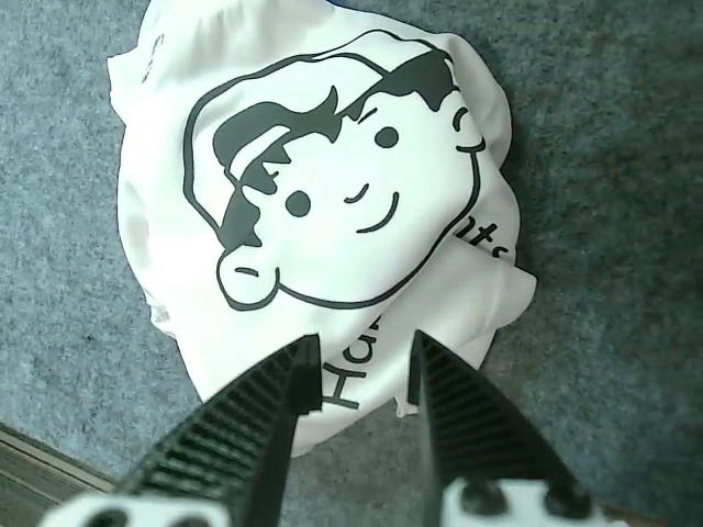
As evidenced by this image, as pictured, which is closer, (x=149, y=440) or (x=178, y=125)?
(x=178, y=125)

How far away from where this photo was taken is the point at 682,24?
21.0 centimetres

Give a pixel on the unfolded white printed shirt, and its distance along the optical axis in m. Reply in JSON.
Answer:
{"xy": [328, 165], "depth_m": 0.195}

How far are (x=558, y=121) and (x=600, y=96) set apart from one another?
0.77 inches

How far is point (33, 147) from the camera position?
1.025ft

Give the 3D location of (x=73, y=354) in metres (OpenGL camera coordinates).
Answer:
(-0.171, -0.055, -0.308)

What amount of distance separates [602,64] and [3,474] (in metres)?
1.483

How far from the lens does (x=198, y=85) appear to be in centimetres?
22.5

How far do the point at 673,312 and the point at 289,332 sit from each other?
0.164 metres

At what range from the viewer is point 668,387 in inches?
8.47

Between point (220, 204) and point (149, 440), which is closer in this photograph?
point (220, 204)

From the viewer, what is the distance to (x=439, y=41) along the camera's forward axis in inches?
7.95

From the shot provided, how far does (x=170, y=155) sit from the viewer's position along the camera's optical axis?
8.60 inches

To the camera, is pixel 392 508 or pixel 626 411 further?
pixel 392 508

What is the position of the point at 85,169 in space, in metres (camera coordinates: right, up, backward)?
(-0.160, 0.058, -0.302)

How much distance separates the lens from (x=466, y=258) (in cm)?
20.1

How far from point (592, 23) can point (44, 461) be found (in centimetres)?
136.4

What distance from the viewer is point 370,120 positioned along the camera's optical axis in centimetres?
19.6
